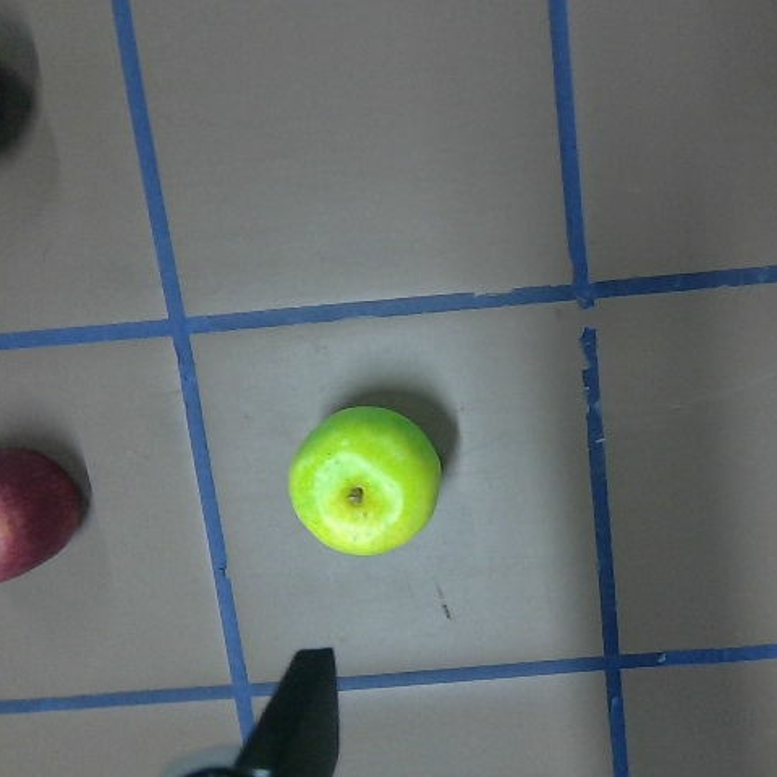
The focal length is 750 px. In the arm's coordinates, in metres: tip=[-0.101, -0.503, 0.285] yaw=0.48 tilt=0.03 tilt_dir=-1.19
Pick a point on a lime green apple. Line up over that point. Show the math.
Lime green apple: at (366, 468)
Where the gripper would land: (528, 415)
Error right in the image ≈ -0.087 m
Error up in the image ≈ -0.016 m
Image right, in the arm's axes = (cos(yaw), sin(yaw)) = (cos(0.48), sin(0.48)) = (0.887, 0.462)
Image up, in the arm's axes = (-sin(yaw), cos(yaw)) = (-0.462, 0.887)
Move = error right * image right + error up * image up = -0.087 * (0.887, 0.462) + (-0.016) * (-0.462, 0.887) = (-0.070, -0.054) m
Goal = tip + move = (-0.101, -0.503) + (-0.070, -0.054) = (-0.171, -0.557) m
Length of the move = sqrt((-0.070)^2 + (-0.054)^2) = 0.088 m
Lined up already (within 0.02 m)? 0.088 >= 0.02, so no
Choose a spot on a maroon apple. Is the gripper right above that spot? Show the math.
Maroon apple: at (33, 505)
Where the gripper would land: (528, 415)
Error right in the image ≈ -0.281 m
Error up in the image ≈ -0.037 m
Image right, in the arm's axes = (cos(yaw), sin(yaw)) = (cos(0.48), sin(0.48)) = (0.887, 0.462)
Image up, in the arm's axes = (-sin(yaw), cos(yaw)) = (-0.462, 0.887)
Move = error right * image right + error up * image up = -0.281 * (0.887, 0.462) + (-0.037) * (-0.462, 0.887) = (-0.232, -0.163) m
Goal = tip + move = (-0.101, -0.503) + (-0.232, -0.163) = (-0.333, -0.666) m
Length of the move = sqrt((-0.232)^2 + (-0.163)^2) = 0.284 m
Lined up (within 0.02 m)? 0.284 >= 0.02, so no
